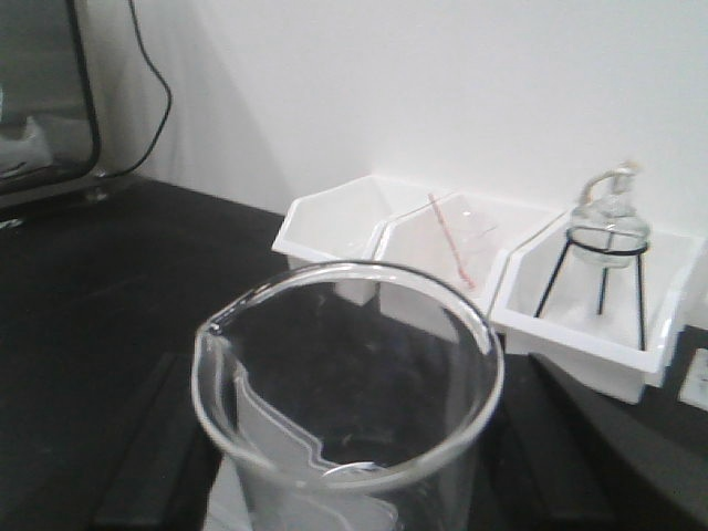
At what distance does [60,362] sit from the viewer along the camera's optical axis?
1.905 ft

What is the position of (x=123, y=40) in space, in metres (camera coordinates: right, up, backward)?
(-0.490, 0.441, -1.144)

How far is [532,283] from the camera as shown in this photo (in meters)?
0.604

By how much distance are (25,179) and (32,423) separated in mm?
648

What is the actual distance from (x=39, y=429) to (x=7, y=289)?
0.330m

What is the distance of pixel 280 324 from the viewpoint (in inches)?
5.11

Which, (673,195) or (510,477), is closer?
(510,477)

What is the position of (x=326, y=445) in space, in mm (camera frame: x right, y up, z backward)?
(-7, -47, -132)

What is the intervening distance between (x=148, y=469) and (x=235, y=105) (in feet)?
3.289

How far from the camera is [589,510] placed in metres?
0.076

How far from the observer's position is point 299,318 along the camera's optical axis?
13.2cm

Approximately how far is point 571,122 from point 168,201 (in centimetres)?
77.7

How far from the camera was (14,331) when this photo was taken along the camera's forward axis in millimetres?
638

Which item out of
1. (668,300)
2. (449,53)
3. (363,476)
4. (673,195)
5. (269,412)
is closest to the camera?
(363,476)

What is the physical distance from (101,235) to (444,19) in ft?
2.128

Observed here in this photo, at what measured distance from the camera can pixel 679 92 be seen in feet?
1.953

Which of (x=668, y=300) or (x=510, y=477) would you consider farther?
(x=668, y=300)

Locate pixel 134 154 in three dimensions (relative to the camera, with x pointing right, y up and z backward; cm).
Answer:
(-50.9, 22.1, -124.6)

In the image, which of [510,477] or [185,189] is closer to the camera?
[510,477]

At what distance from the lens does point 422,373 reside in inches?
5.11

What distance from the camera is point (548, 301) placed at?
651 mm

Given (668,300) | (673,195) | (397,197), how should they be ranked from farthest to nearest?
(397,197) > (673,195) > (668,300)

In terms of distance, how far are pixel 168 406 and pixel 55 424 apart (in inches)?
18.88
